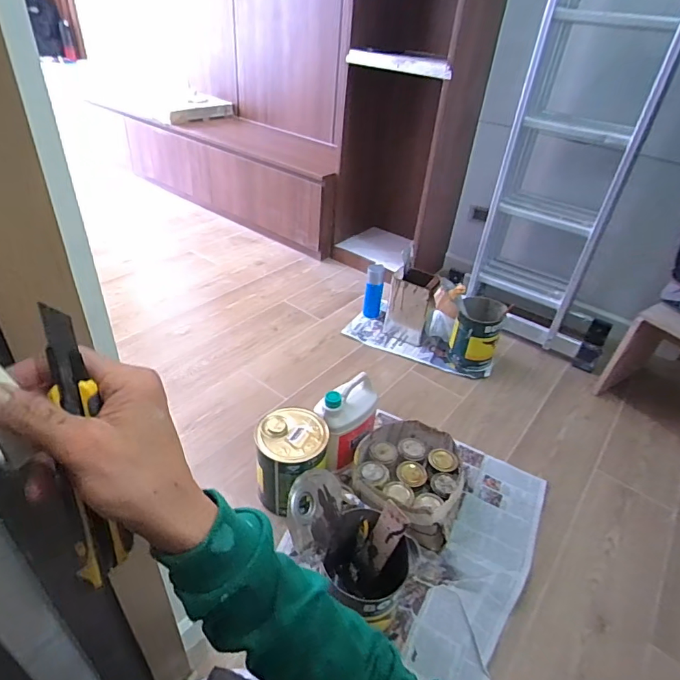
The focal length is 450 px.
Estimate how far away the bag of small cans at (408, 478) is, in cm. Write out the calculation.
Endpoints: (420, 422), (420, 545)
Actual size ≈ 31.0 cm
Apparent size = 545 − 422 = 123 px
Depth = focal length × actual size ÷ apparent size = 450 × 31.0 ÷ 123 = 113.4 cm
